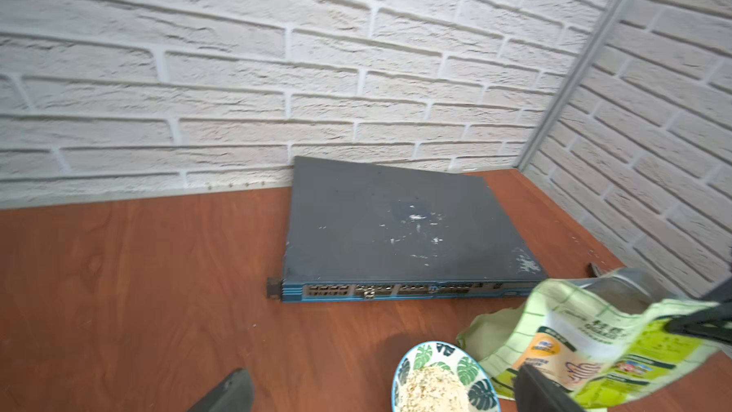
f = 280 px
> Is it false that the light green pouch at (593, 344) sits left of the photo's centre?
yes
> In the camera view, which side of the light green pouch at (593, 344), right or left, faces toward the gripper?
left
